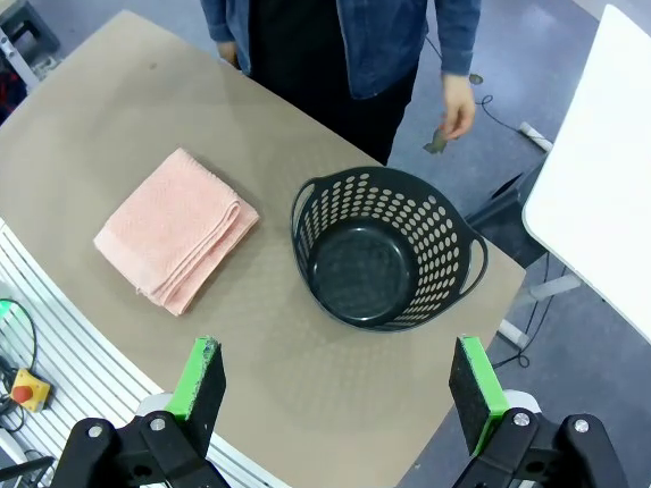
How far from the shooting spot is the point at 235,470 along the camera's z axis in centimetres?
75.5

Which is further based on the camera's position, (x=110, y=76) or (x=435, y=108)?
(x=435, y=108)

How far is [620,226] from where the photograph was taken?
2.773 ft

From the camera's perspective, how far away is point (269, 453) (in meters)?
0.649

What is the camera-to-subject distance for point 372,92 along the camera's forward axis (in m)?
0.784

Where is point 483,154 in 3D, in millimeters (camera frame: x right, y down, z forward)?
(789, -444, 1920)

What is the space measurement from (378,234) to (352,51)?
0.332m

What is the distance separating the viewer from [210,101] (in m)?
0.829

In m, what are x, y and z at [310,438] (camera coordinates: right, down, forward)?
(-0.025, 0.339, 0.662)

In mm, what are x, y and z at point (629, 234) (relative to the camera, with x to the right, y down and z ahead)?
(774, -23, 843)

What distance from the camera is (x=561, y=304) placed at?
1.701 m

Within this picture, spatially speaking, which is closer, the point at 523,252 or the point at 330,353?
the point at 330,353

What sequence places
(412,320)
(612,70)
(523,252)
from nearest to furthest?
(412,320), (612,70), (523,252)

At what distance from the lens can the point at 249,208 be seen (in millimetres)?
739

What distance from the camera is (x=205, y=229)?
0.691 m

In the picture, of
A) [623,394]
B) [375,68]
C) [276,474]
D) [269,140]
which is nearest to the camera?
[276,474]

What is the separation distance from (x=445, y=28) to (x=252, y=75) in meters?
0.427

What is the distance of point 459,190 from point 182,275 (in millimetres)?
1490

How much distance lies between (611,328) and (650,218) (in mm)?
1104

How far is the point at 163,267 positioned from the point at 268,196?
0.792ft

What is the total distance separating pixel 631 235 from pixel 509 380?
0.960 meters

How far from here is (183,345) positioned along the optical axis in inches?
27.09

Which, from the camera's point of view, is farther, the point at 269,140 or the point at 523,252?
the point at 523,252
